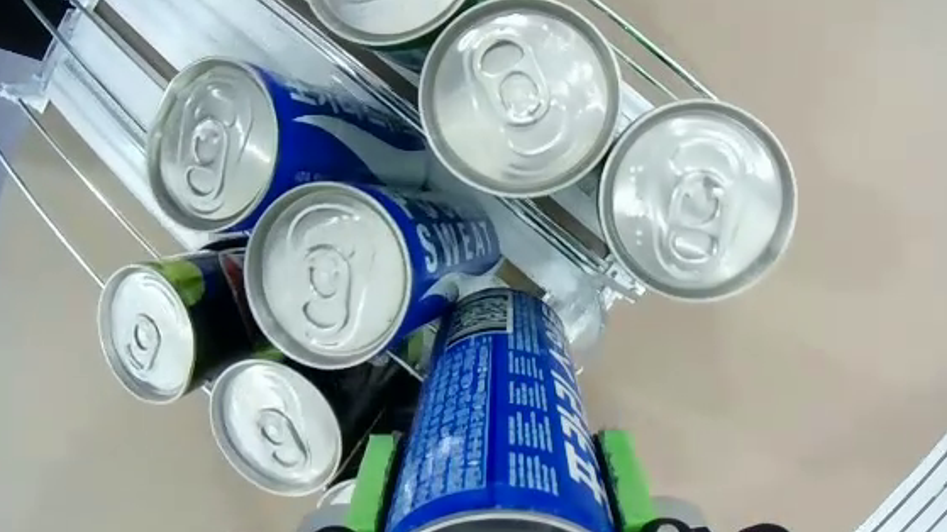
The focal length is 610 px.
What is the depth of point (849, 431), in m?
0.298
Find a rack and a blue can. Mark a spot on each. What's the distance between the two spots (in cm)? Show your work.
Rack: pixel (114, 56), depth: about 30.4 cm
Blue can: pixel (354, 266), depth: about 15.9 cm
Difference across the image: about 23.6 cm
Depth difference = 30.4 - 15.9 = 14.5 cm
Distance = sqrt(difference across the image^2 + depth difference^2) = sqrt(23.6^2 + 14.5^2) = 27.7 cm
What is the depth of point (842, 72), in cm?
26.2
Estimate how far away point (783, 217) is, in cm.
14.8
